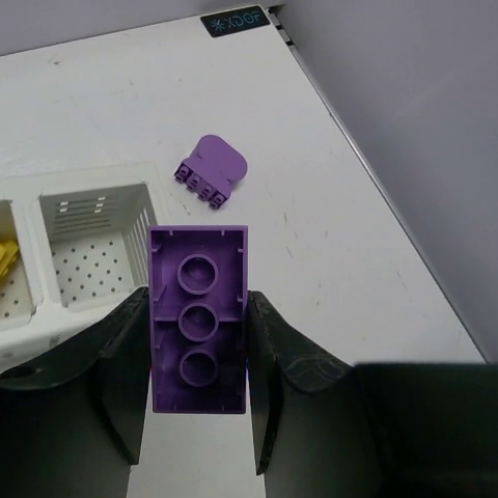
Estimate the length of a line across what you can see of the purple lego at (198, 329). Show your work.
Real size ~ 6.2 cm
Opposite edges: (198, 226), (198, 412)
Apparent size = 412 - 226 = 186 px
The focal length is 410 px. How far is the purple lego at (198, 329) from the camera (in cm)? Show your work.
Distance = focal length * real size / apparent size = 410 * 6.2 / 186 = 13.7 cm
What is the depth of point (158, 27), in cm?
50.5
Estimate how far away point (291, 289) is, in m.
0.473
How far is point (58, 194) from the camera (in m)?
0.272
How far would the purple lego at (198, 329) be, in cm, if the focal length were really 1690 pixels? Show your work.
Distance = focal length * real size / apparent size = 1690 * 6.2 / 186 = 56.3 cm
